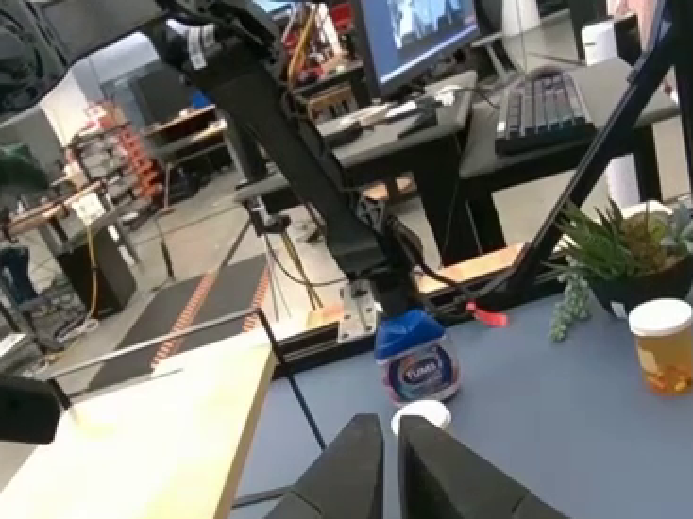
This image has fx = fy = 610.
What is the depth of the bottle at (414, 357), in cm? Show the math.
Actual size ~ 7.1 cm
Endpoints: (380, 368), (453, 346)
Size in the image = sqrt((453 - 380)**2 + (368 - 346)**2) = 76 px
Depth = focal length * actual size / size in the image = 610 * 7.1 / 76 = 57.0 cm
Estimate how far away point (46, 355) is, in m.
3.686
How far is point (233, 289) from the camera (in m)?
3.441
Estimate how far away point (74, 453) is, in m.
0.450
